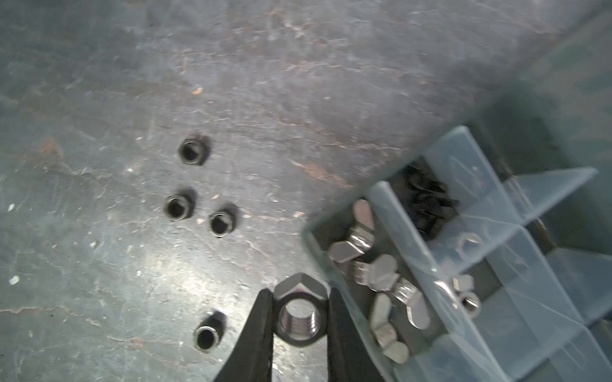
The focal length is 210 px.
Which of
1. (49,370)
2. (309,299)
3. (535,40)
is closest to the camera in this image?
(309,299)

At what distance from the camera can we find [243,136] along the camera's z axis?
7.81 inches

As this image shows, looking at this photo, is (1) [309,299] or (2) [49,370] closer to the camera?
(1) [309,299]

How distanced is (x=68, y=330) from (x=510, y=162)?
0.415 meters

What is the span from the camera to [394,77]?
20.5 cm

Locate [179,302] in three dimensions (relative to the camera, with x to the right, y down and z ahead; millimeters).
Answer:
(-107, 97, 189)

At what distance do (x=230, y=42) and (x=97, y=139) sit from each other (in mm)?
148

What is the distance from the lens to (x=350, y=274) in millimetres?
179

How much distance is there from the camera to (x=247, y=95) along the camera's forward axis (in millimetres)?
201

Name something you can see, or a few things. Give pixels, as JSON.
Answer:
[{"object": "silver nut", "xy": [300, 318]}]

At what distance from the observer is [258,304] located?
0.077m

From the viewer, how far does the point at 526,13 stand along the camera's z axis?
8.33 inches

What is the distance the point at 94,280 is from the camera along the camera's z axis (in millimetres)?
188

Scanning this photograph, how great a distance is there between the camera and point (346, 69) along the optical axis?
204mm

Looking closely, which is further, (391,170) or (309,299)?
(391,170)

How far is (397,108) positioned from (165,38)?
227 mm

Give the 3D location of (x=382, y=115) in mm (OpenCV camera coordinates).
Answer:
(77, -61, 203)

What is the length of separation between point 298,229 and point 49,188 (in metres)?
0.225
